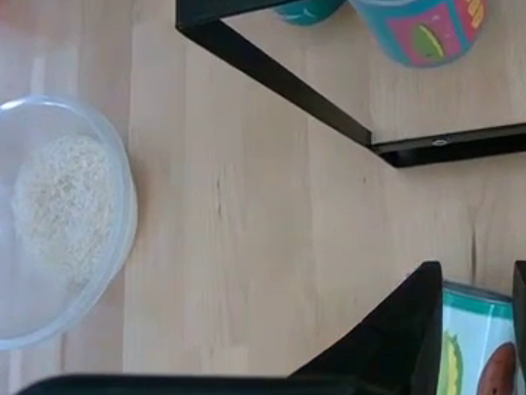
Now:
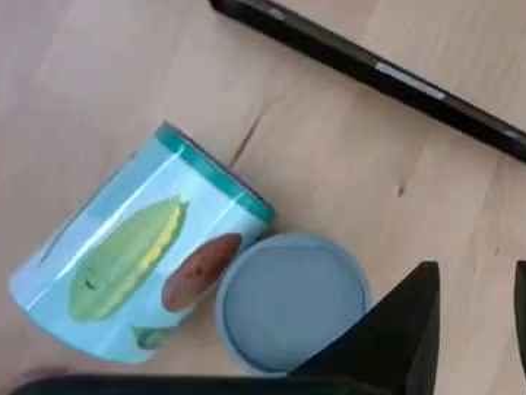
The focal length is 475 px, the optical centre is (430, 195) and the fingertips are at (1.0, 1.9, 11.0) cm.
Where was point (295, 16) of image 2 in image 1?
[455, 134]
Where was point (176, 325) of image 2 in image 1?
out of view
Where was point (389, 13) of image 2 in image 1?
[525, 81]
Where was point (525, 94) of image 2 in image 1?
out of view
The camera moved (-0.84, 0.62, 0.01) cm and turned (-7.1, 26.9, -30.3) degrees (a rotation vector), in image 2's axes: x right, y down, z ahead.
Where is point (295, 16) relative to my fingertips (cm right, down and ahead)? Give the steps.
Match in image 1: (455, 134)
Lens distortion: small
With the camera's turn undone = (455, 134) rotated by (7.1, -26.9, 30.3) degrees = (277, 29)
Parallax in x = 277 − 295 = -18 px
Pixels from centre = 277 − 430 = -153 px
Depth = (focal length × move right − pixels from centre × move ahead) / parallax = (475 × (-0.84) − (-153) × 0.01) / (-18) = (-399 − (-1.53)) / (-18) = -397.47 / (-18) = 22.1 cm
Right of the camera = (x − centre x) × depth / focal length = (295 − 430) × 22.1 / 475 = -6.3 cm
Down from the camera = (y − centre y) × depth / focal length = (16 − 195) × 22.1 / 475 = -8.3 cm
Offset = (right, down, depth) − fingertips = (-6.3, -8.3, 22.1) − (1.0, 1.9, 11.0) = (-7.3, -10.2, 11.1) cm
Would the fingertips close on that exact spot? no
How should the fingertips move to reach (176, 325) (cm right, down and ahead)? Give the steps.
Match in image 1: out of view, so can't triangulate
Estimated depth ≈ 20.1 cm
Right of the camera ≈ -10.9 cm
Down from the camera ≈ 5.5 cm
Offset = (right, down, depth) − fingertips = (-10.9, 5.5, 20.1) − (1.0, 1.9, 11.0) = (-11.9, 3.6, 9.1) cm
Would the fingertips close on that exact spot? no
